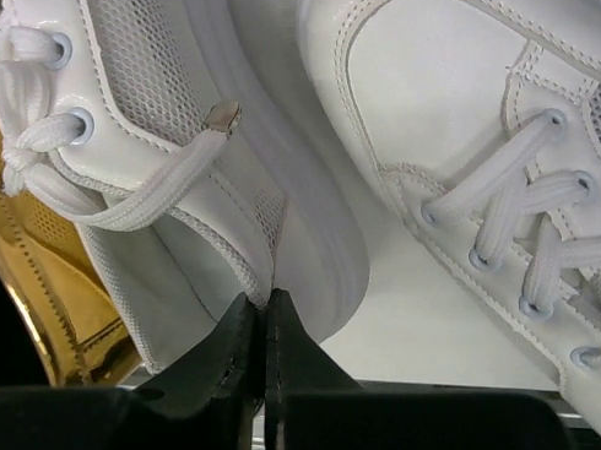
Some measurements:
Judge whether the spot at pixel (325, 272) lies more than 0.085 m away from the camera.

Yes.

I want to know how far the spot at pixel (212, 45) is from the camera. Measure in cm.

16.0 cm.

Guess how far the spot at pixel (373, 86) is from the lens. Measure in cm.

14.4 cm.

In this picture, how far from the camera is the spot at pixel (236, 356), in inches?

3.6 in.

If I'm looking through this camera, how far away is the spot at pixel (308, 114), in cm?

20.0 cm.

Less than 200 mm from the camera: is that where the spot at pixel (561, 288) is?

Yes.

